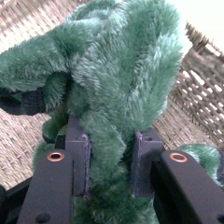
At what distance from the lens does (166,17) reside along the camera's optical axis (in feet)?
0.270

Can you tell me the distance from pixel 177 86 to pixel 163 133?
0.060m

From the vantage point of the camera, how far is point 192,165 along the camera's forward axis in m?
0.073

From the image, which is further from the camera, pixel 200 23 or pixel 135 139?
pixel 200 23

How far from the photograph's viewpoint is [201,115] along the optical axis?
0.243 metres

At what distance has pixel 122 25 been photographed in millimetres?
82

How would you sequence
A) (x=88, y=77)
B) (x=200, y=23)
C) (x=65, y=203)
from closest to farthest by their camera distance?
(x=65, y=203) → (x=88, y=77) → (x=200, y=23)

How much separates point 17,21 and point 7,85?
238 mm

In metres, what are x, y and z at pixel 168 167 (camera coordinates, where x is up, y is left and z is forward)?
(-0.019, -0.019, 0.071)

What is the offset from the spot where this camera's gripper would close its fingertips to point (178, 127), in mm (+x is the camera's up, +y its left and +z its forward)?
(-12, -84, 147)

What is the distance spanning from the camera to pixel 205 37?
0.534 ft

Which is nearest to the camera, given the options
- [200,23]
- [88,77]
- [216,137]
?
[88,77]

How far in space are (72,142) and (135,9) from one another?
0.195ft

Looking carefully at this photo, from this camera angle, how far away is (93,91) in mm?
85

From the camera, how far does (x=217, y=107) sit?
0.694ft

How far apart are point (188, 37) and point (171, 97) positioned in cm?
10.4

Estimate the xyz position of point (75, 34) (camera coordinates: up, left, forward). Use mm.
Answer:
(33, 16, 84)

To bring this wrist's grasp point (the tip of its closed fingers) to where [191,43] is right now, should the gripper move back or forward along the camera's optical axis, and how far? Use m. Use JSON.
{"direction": "forward", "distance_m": 0.061}

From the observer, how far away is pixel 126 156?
3.64 inches

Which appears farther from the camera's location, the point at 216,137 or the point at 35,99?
the point at 216,137

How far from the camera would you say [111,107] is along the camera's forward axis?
86mm

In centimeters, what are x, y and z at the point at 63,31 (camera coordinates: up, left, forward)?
(3.5, 2.1, 8.4)

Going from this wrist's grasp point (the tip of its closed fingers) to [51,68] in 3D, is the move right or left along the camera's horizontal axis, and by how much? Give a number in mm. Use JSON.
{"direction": "left", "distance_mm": 22}

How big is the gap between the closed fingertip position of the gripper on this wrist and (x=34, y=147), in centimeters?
15.9

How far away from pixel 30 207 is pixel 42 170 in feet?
0.050

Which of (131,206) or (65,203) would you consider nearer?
(65,203)

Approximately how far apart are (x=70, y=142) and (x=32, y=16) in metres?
0.266
